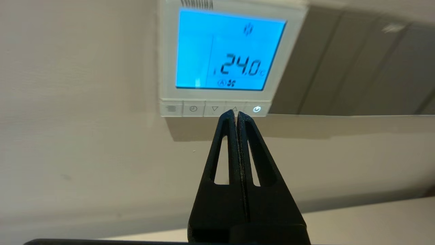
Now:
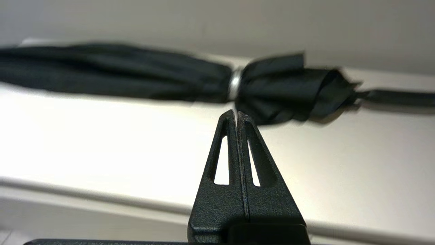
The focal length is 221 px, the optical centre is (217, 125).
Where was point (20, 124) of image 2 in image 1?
out of view
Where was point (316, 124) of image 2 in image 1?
out of view
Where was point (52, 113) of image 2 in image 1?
out of view
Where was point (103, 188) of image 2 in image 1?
out of view
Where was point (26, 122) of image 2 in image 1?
out of view
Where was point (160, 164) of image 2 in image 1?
out of view
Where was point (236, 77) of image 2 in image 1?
out of view
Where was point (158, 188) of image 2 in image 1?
out of view
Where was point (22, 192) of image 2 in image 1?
out of view
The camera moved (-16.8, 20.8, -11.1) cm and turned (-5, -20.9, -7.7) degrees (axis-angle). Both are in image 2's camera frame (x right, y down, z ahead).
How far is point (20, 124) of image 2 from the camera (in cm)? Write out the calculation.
Same point in image 1: out of view, so can't triangulate
Depth by eye ≈ 28.6 cm
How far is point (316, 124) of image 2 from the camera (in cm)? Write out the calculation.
Same point in image 1: out of view, so can't triangulate
Depth by eye ≈ 29.4 cm
